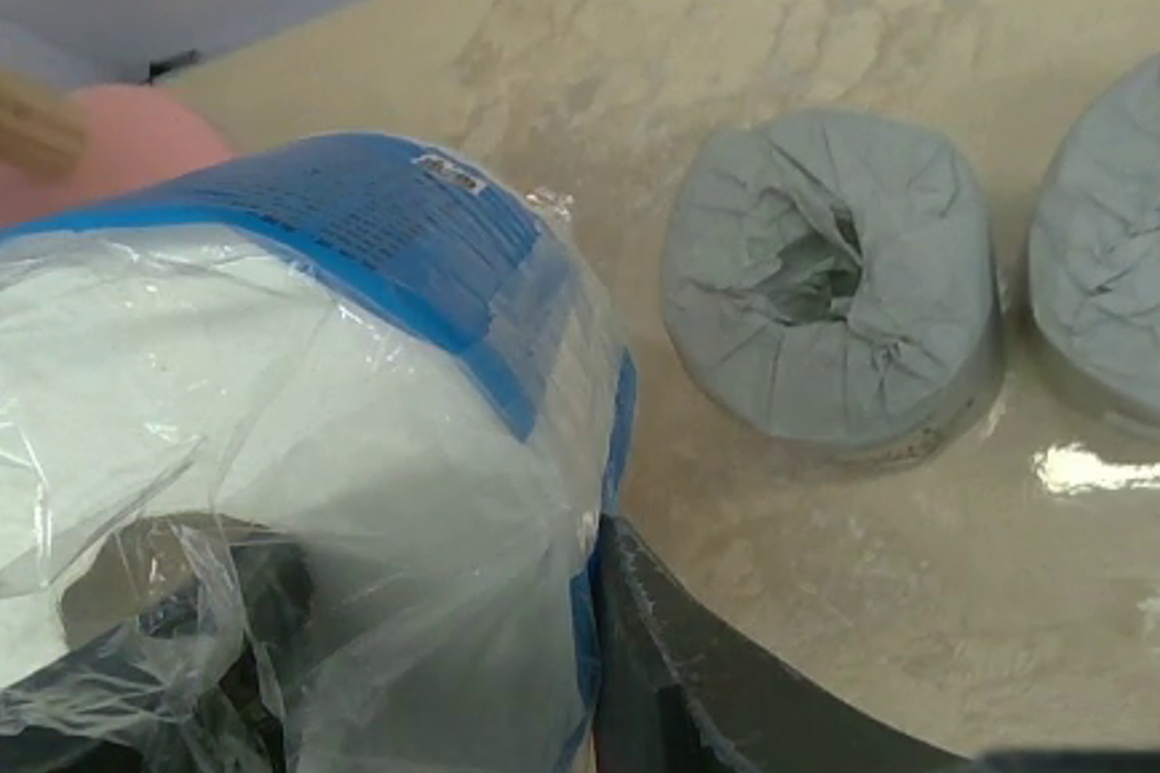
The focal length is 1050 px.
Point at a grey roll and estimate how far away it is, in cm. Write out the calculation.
Pixel: (832, 311)
Edges: (832, 111), (832, 453)
Apparent size = 453 - 111 = 342 px
Real size ≈ 10.7 cm
Distance from the camera = focal length × real size / apparent size = 1050 × 10.7 / 342 = 32.9 cm
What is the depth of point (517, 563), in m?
0.120
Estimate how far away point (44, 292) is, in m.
0.119
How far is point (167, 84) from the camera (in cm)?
63.4
